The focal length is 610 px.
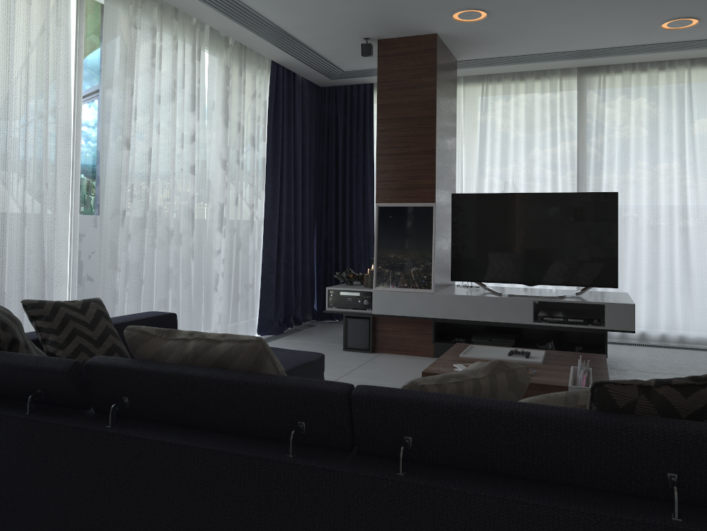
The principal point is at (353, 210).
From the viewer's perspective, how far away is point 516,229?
4712mm

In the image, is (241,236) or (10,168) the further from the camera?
(241,236)

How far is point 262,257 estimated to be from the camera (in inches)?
221

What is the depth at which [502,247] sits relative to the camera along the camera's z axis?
4.74 meters

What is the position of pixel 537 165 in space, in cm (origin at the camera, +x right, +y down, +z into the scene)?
(182, -45, 602)

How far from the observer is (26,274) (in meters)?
3.36

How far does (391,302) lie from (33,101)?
9.39ft

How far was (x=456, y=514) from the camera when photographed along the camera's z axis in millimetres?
1290

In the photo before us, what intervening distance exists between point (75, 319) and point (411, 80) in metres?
3.17

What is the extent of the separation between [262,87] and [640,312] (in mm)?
4034

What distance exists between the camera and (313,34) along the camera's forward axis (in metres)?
4.92

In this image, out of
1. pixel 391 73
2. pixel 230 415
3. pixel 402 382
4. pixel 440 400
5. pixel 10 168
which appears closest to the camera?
pixel 440 400

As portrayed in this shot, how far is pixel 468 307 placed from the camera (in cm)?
462

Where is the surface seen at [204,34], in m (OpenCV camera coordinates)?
(-1.17, -1.38, 4.80)

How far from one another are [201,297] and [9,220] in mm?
1739

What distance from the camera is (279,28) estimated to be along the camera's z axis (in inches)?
187

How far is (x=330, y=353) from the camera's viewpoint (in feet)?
15.9

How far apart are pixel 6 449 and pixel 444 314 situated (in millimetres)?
3380

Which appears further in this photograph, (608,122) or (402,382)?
(608,122)

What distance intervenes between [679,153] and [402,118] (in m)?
2.62

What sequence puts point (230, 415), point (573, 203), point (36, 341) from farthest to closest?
1. point (573, 203)
2. point (36, 341)
3. point (230, 415)

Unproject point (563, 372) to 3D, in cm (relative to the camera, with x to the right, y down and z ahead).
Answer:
(97, 75, 283)

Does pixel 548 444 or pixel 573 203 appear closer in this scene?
pixel 548 444
